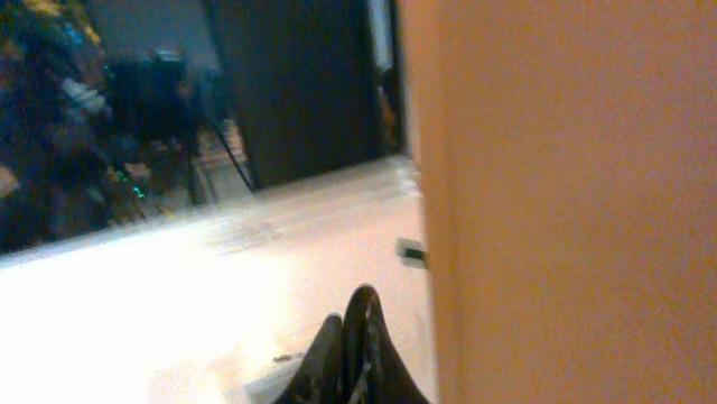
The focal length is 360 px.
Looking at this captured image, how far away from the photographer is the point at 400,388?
5.9 cm

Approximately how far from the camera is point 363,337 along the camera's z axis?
86mm

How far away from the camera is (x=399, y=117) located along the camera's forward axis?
15.12 inches
